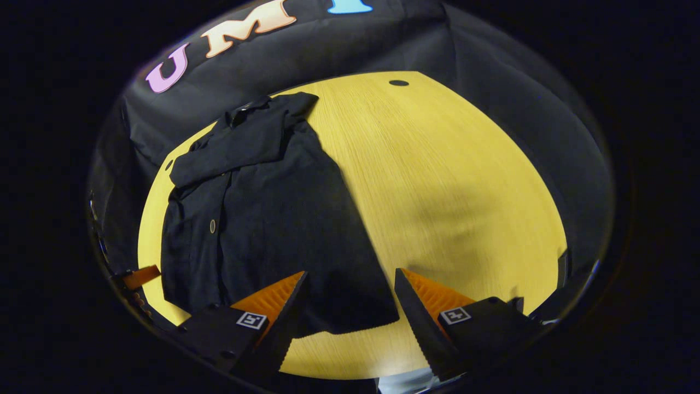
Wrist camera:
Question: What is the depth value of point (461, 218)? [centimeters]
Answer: 18.5

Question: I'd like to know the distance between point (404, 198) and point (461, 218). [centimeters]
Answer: 7.7

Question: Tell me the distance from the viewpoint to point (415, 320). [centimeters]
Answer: 8.8

